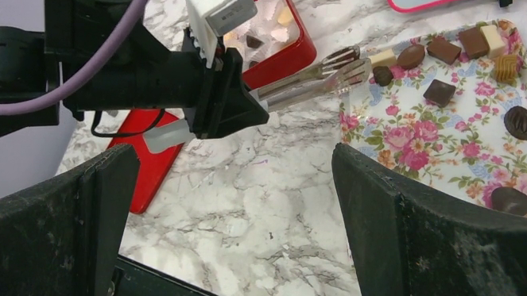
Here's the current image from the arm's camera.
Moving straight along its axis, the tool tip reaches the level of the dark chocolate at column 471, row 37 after 25.0 cm.
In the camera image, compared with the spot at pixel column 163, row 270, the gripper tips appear higher.
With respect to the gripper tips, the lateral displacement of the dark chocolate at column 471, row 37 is 28.1 cm to the right.
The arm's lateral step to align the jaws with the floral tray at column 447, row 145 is 23.8 cm to the right.
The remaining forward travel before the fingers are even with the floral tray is 13.7 cm.
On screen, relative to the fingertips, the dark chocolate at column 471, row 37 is higher.
